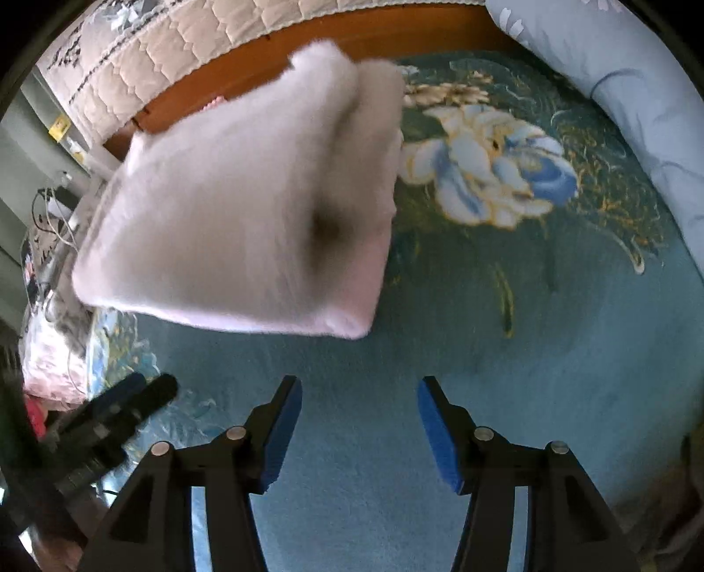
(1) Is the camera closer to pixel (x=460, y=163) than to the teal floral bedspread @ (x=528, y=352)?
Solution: nope
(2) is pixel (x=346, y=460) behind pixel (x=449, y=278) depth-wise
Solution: nope
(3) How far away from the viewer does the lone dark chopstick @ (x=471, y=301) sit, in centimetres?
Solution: not in the image
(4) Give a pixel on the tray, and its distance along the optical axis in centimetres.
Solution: not in frame
